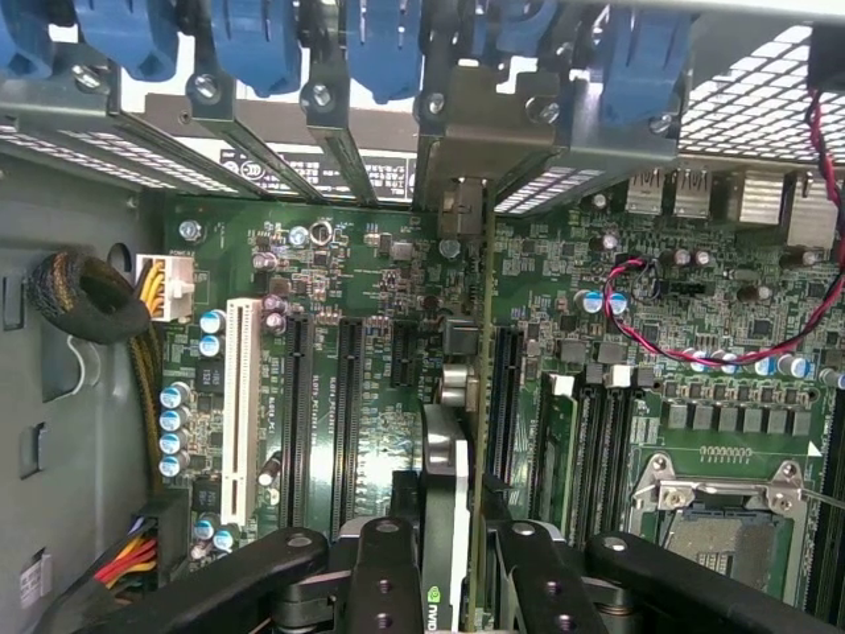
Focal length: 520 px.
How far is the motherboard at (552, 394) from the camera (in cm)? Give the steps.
True span ≈ 27.2 cm
Edges: (165, 368), (832, 413)
Span in pixels = sqrt((832 - 165)^2 + (413 - 368)^2) = 669 px
Distance = focal length * true span / span in pixels = 520 * 27.2 / 669 = 21.1 cm
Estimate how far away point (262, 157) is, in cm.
12.6
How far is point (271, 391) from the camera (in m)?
0.205
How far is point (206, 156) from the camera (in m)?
0.131
